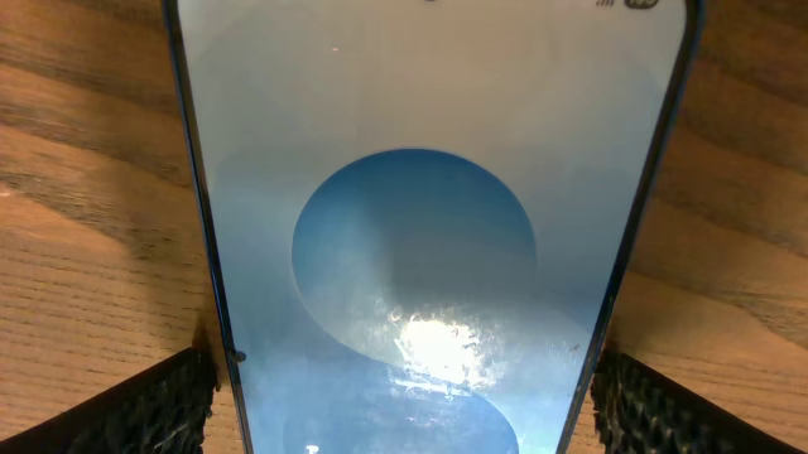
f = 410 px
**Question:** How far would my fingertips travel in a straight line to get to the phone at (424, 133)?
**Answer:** Something like 56 mm.

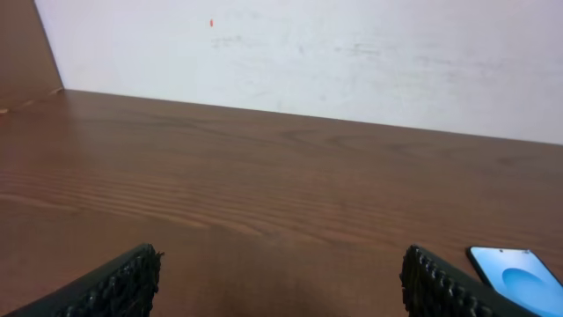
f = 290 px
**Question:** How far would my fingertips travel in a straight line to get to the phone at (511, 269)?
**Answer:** Something like 327 mm.

